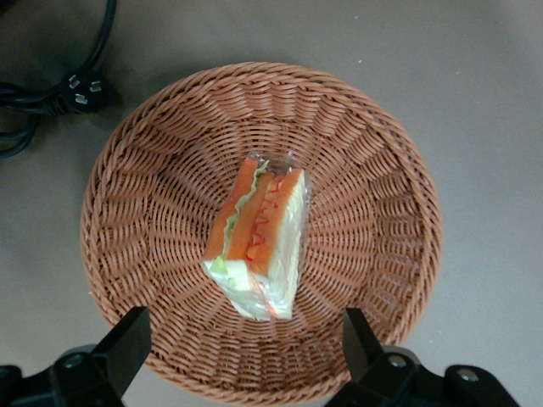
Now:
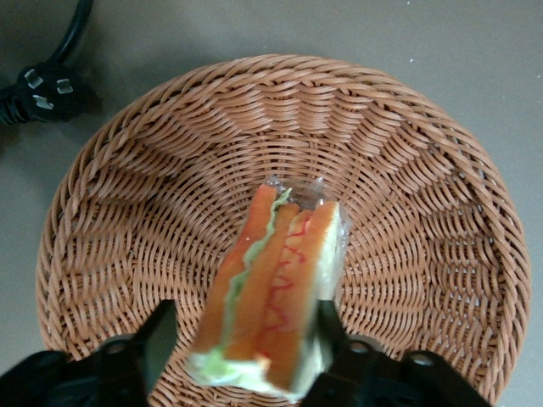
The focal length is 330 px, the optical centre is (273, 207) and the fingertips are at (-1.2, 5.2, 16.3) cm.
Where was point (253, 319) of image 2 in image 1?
[243, 240]
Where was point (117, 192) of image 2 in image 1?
[137, 166]
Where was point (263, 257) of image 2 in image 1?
[249, 205]
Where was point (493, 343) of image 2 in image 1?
[417, 273]
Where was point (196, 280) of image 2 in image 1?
[198, 234]
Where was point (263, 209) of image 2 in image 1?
[248, 175]
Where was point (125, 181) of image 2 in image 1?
[143, 158]
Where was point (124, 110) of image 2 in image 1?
[143, 104]
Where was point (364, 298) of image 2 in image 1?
[326, 245]
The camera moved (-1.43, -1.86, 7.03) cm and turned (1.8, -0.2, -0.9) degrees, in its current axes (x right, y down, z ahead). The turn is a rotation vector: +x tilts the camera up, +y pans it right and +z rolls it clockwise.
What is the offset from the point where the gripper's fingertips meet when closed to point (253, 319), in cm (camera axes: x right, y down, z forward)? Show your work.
Same point in image 1: (243, 240)
Lens distortion: small
Corrected for the turn = (243, 240) rotated by (-1.8, 0.2, 0.9) degrees = (243, 250)
Disparity in y = 250 − 319 = -69 px
Pixels from centre = 250 − 207 = 43 px
Depth = (focal length × move down − pixels from centre × move ahead) / disparity = (330 × (-1.86) − 43 × 7.03) / (-69) = (-613.8 − 302.29) / (-69) = -916.09 / (-69) = 13.3 cm
Right of the camera = (x − centre x) × depth / focal length = (253 − 273) × 13.3 / 330 = -0.8 cm
Down from the camera = (y − centre y) × depth / focal length = (319 − 207) × 13.3 / 330 = 4.5 cm
From the fingertips = (right, down, depth) − fingertips = (-0.8, 4.5, 13.3) − (-1.2, 5.2, 16.3) = (0.4, -0.7, -3.0) cm
Between the fingers? maybe
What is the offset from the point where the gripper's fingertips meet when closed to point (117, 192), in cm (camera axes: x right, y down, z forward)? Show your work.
Same point in image 1: (137, 166)
Lens distortion: small
Corrected for the turn = (137, 166) rotated by (-1.8, 0.2, 0.9) degrees = (139, 174)
Disparity in x = 139 − 117 = 22 px
Pixels from centre = 139 − 273 = -134 px
Depth = (focal length × move right − pixels from centre × move ahead) / disparity = (330 × (-1.43) − (-134) × 7.03) / 22 = (-471.9 − (-942.02)) / 22 = 470.12 / 22 = 21.4 cm
Right of the camera = (x − centre x) × depth / focal length = (117 − 273) × 21.4 / 330 = -10.1 cm
Down from the camera = (y − centre y) × depth / focal length = (192 − 207) × 21.4 / 330 = -1.0 cm
From the fingertips = (right, down, depth) − fingertips = (-10.1, -1.0, 21.4) − (-1.2, 5.2, 16.3) = (-8.9, -6.2, 5.1) cm
Between the fingers? no
